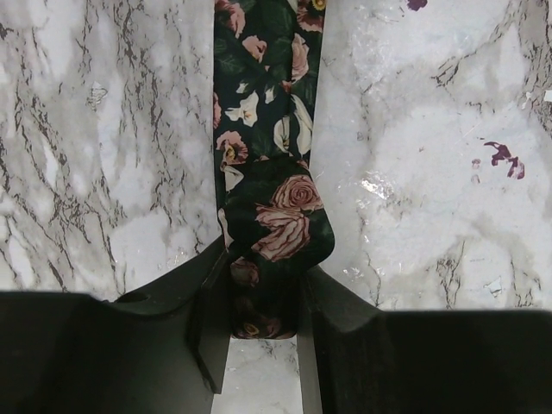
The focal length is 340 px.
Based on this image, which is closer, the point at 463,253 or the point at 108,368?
the point at 108,368

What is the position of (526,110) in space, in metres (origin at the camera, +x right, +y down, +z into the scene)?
(0.114, -0.046, 0.153)

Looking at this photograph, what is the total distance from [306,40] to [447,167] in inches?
3.38

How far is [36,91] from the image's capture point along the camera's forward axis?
142mm

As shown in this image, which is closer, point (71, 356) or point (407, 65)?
point (71, 356)

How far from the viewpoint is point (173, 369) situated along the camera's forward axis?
6.6 cm

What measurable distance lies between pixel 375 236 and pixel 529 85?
97 millimetres

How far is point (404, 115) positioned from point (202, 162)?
0.09 meters

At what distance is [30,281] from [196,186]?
0.301 ft

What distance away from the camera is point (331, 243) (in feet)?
0.35

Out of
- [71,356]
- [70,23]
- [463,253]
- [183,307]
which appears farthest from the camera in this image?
[463,253]

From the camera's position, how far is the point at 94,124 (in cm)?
14.6

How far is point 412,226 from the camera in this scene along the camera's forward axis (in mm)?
162

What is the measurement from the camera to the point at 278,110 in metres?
0.14

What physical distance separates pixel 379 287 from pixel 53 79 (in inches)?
6.88

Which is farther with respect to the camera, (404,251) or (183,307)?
(404,251)

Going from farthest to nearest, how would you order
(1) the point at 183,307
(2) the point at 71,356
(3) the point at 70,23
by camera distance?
(3) the point at 70,23 > (1) the point at 183,307 > (2) the point at 71,356

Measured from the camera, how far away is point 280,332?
118 millimetres

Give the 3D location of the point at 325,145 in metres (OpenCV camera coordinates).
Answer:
(0.021, -0.030, 0.152)

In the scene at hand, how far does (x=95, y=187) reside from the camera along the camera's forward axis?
0.15m

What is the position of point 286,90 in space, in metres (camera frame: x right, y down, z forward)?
(0.004, -0.051, 0.144)

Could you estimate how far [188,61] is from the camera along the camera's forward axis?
0.14m
